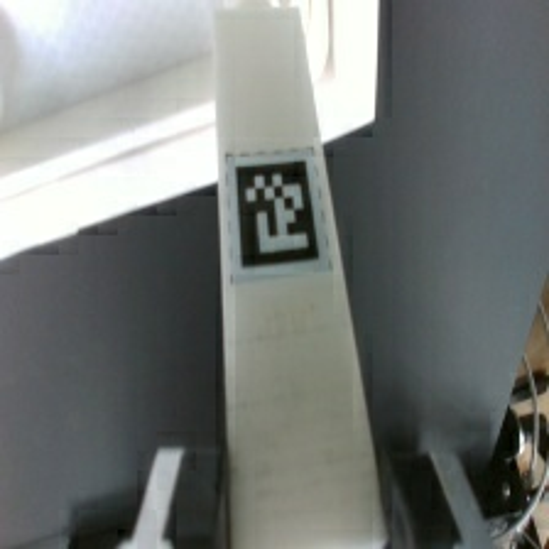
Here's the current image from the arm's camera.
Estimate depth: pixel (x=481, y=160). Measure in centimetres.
27.7 centimetres.
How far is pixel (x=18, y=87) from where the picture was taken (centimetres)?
21.3 centimetres.
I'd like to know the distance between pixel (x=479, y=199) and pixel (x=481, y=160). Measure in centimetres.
2.3 centimetres.
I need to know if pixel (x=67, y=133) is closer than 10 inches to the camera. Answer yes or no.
Yes.
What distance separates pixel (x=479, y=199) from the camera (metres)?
0.294 metres.
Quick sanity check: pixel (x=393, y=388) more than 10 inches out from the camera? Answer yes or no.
Yes.
